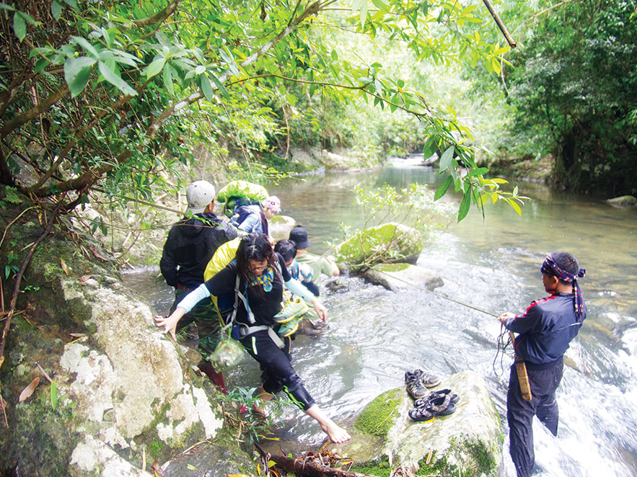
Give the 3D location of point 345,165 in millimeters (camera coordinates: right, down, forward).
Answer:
(2027, -5376, 29560)

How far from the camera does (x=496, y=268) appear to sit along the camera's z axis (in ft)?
27.1

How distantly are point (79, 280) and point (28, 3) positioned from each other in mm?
1509

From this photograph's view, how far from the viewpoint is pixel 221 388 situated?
3.19m

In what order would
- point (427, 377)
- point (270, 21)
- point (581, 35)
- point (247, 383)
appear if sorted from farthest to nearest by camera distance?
point (581, 35)
point (247, 383)
point (427, 377)
point (270, 21)

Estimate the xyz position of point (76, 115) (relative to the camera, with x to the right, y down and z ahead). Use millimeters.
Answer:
(-1604, -817, 2730)

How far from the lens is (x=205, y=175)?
11246 millimetres

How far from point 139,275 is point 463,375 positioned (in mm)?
5553

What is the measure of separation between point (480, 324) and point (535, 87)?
1127cm

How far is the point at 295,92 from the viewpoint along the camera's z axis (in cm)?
1850

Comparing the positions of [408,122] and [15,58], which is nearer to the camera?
[15,58]

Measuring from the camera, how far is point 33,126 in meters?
2.67

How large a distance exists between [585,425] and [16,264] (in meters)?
4.89

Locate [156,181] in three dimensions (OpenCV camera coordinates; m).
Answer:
(-1.27, -0.44, 3.20)

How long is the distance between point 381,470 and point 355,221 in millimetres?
9967

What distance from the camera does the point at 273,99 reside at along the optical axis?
201 inches

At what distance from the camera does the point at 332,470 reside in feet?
8.21

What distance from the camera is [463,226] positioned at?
1213 centimetres

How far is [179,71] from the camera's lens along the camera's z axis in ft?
4.86

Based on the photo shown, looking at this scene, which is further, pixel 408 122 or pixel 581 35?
pixel 408 122

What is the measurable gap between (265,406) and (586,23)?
14624mm

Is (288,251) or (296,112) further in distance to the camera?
(296,112)

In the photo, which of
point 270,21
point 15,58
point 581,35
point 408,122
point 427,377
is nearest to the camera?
point 15,58
